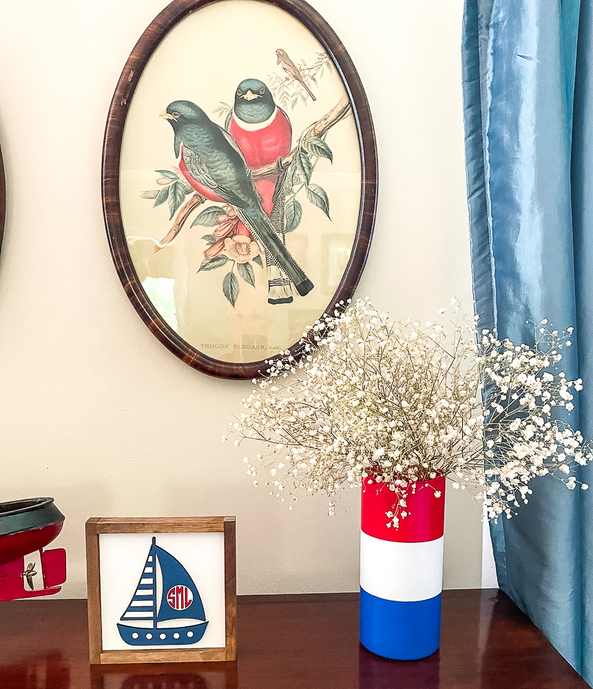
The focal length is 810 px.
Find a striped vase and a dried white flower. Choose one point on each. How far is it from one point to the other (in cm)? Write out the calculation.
Striped vase: at (401, 571), depth ≈ 96.8 cm
Dried white flower: at (413, 411), depth ≈ 94.2 cm
Difference in the image plane ≈ 19.3 cm
Depth difference = 96.8 − 94.2 = 2.6 cm
Total distance = √(difference in the image plane² + depth difference²) = √(19.3² + 2.6²) = 19.5 cm
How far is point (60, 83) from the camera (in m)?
1.127
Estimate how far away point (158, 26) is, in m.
1.109
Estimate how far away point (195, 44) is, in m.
1.128
